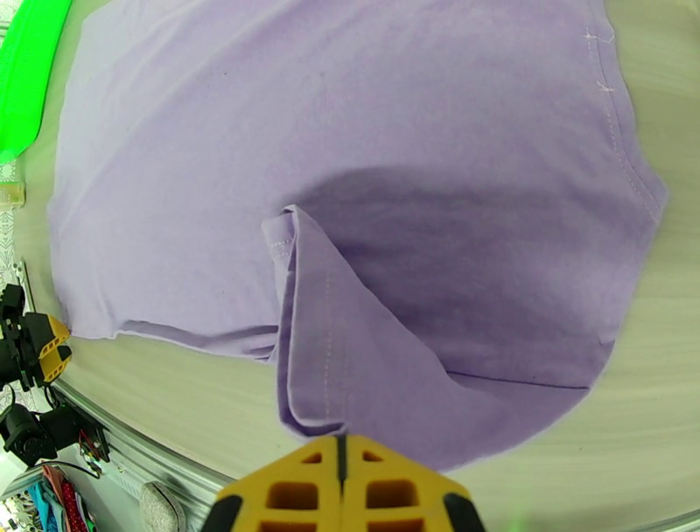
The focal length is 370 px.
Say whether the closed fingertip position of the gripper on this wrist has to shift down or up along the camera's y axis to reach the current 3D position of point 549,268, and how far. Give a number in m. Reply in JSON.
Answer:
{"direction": "up", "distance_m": 0.050}

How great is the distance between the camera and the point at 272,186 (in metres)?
0.226

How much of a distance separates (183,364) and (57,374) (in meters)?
0.271

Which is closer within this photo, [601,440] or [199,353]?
[601,440]

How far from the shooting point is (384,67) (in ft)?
0.621

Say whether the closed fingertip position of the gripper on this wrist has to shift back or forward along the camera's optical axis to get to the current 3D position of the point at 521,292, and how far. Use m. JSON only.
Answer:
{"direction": "forward", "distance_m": 0.088}

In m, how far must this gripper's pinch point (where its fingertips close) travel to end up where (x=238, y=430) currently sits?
0.213

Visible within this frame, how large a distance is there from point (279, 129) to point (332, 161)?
0.045m

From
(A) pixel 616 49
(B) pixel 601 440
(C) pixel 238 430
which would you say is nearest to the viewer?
(A) pixel 616 49

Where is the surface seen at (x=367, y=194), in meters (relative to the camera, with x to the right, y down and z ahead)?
(0.010, -0.042, 0.204)

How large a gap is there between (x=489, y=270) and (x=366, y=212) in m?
0.075

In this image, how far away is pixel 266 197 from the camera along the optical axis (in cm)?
22.8

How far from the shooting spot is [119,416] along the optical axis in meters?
0.347

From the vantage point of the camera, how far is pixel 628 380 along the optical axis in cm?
15.6

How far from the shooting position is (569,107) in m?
0.154

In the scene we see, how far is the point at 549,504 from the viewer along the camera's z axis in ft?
0.588

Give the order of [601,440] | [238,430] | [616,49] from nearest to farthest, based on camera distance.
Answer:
1. [616,49]
2. [601,440]
3. [238,430]

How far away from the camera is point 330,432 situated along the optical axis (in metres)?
0.109

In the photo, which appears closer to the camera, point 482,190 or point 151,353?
point 482,190

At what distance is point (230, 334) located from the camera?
254 mm

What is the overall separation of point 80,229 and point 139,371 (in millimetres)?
177

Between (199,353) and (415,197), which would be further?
(199,353)

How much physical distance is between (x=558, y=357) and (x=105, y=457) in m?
0.553

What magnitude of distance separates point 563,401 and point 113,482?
0.600 m

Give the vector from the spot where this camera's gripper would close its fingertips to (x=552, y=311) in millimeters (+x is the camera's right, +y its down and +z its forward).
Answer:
(106, -27, 83)

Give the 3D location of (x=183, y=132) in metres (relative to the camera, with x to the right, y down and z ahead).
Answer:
(-0.129, -0.107, 0.251)

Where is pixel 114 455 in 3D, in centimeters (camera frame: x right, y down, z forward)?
(-32.6, 25.8, 37.9)
